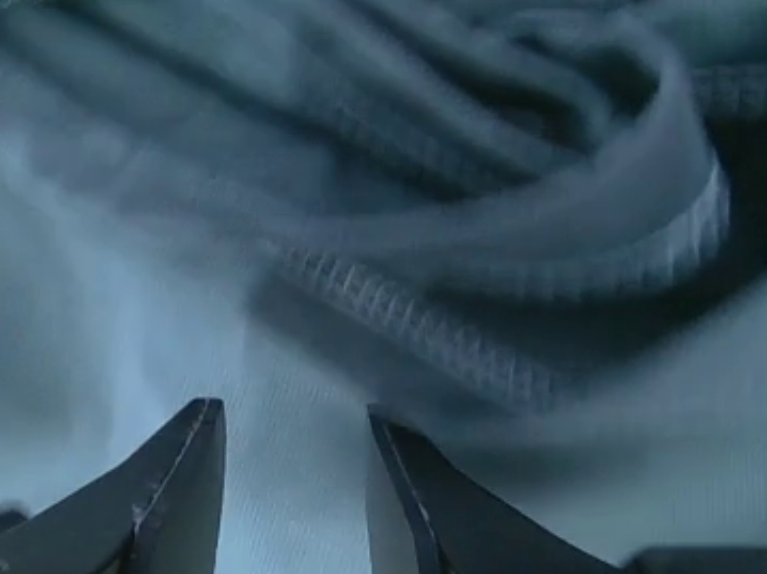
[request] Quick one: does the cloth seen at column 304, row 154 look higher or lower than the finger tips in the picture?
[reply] The cloth seen at column 304, row 154 is higher in the picture.
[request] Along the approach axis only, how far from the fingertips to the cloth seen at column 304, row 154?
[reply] 0.03 meters in the pointing direction.
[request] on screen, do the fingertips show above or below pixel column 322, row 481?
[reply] In the picture, the fingertips are above pixel column 322, row 481.
